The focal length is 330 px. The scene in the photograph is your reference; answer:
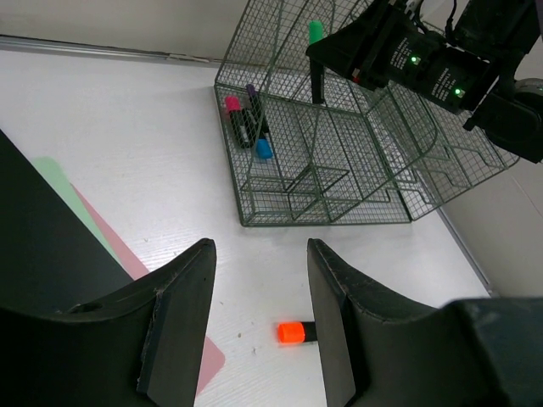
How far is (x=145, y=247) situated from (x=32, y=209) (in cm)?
13.4

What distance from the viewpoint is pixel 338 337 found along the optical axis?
3.15 inches

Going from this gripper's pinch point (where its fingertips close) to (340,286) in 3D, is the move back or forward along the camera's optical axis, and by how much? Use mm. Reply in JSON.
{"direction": "back", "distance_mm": 61}

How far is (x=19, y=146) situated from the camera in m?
0.413

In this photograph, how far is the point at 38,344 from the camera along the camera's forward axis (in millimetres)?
43

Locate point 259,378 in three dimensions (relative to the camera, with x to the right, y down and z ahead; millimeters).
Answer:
(-18, 213, 413)

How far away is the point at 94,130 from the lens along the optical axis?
0.472 m

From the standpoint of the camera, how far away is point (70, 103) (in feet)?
1.558

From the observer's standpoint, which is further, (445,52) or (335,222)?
(335,222)

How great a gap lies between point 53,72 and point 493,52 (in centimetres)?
56.3

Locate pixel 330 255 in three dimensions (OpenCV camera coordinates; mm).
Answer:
(20, 17, 117)

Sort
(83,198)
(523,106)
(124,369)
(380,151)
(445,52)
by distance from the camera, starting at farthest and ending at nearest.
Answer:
(380,151) → (83,198) → (445,52) → (523,106) → (124,369)

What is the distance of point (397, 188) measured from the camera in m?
0.665

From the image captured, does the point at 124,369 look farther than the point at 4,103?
No

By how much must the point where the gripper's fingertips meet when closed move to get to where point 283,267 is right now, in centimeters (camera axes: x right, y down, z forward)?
(2.1, 7.4, 35.9)

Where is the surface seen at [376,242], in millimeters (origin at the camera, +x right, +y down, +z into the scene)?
(194, 65, 628)

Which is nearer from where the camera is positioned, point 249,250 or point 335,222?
point 249,250

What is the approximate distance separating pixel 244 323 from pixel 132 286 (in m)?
0.371

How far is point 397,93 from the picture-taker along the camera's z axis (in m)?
0.874

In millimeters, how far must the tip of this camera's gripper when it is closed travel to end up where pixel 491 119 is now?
296

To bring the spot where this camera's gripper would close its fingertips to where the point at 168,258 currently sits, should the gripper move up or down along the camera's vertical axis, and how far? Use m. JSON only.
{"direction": "down", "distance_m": 0.049}

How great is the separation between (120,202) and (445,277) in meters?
0.620

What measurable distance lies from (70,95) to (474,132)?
2.582 ft

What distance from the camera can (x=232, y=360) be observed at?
40.8 cm

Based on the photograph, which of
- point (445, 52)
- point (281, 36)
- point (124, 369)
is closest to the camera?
point (124, 369)

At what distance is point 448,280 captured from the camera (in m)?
0.675

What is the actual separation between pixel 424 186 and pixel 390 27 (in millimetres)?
541
